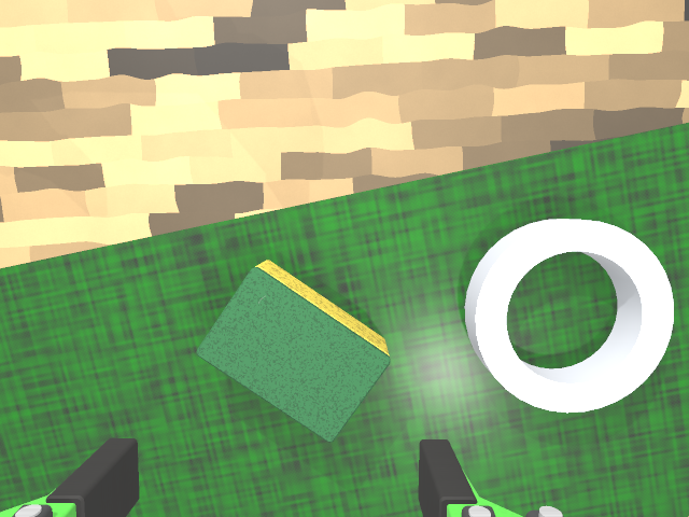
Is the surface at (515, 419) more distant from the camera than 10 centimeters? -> yes
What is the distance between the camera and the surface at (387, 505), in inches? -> 11.6 inches
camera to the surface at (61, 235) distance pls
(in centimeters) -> 27.9 centimeters
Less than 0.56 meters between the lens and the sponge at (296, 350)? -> yes
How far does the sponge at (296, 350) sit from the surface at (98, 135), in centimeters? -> 17.6 centimeters
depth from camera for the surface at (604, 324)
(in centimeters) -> 27.9 centimeters
